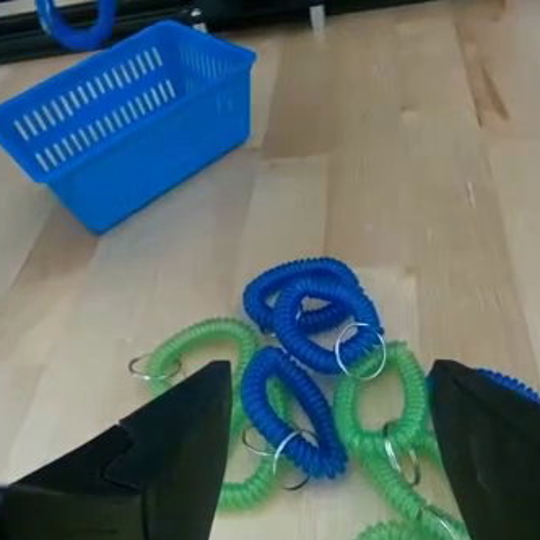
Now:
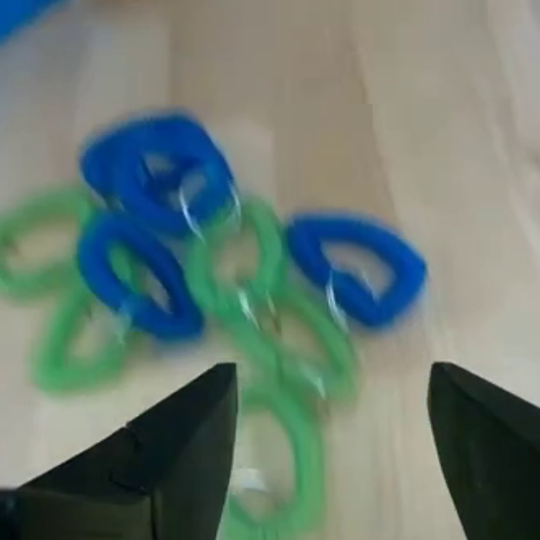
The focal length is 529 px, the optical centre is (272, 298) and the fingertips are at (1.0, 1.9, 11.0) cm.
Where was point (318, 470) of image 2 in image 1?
out of view
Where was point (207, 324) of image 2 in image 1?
[350, 464]
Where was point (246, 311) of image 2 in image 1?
[389, 457]
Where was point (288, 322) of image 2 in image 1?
[429, 474]
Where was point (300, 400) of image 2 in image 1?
out of view
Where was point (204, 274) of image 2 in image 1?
[350, 415]
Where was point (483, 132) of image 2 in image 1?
out of view
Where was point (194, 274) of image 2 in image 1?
[341, 414]
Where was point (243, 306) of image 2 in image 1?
[386, 452]
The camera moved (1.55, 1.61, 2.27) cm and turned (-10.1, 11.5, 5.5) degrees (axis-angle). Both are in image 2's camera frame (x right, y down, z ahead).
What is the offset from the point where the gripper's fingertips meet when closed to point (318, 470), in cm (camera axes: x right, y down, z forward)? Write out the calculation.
In image 1: out of view, so can't triangulate
Depth by eye ≈ 16.2 cm
Right of the camera = (x - centre x) × depth / focal length = (318 - 272) × 16.2 / 529 = 1.4 cm
Down from the camera = (y - centre y) × depth / focal length = (470 - 298) × 16.2 / 529 = 5.3 cm
From the fingertips = (right, down, depth) - fingertips = (1.4, 5.3, 16.2) - (1.0, 1.9, 11.0) = (0.4, 3.4, 5.2) cm
Would closing now pinch that exact spot? no
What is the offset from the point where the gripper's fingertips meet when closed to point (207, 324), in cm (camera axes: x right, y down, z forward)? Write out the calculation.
In image 1: (350, 464)
Lens distortion: small
With the camera's turn undone = (350, 464) rotated by (10.1, -11.5, -5.5) degrees = (253, 362)
Disparity in x = 253 - 207 = 46 px
Pixels from centre = 253 - 272 = -19 px
Depth = (focal length × move right - pixels from centre × move ahead) / disparity = (529 × 1.55 - (-19) × 2.27) / 46 = (819.95 - (-43.13)) / 46 = 863.08 / 46 = 18.8 cm
Right of the camera = (x - centre x) × depth / focal length = (207 - 272) × 18.8 / 529 = -2.3 cm
Down from the camera = (y - centre y) × depth / focal length = (324 - 298) × 18.8 / 529 = 0.9 cm
From the fingertips = (right, down, depth) - fingertips = (-2.3, 0.9, 18.8) - (1.0, 1.9, 11.0) = (-3.3, -1.0, 7.8) cm
Would closing now pinch that exact spot? no
